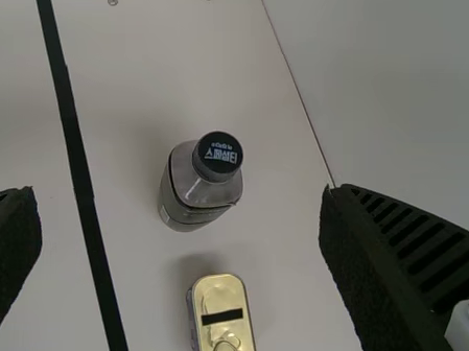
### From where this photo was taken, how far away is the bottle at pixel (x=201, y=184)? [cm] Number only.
35.0

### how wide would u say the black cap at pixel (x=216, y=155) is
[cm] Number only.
4.3

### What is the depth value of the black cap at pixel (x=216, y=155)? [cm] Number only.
33.3

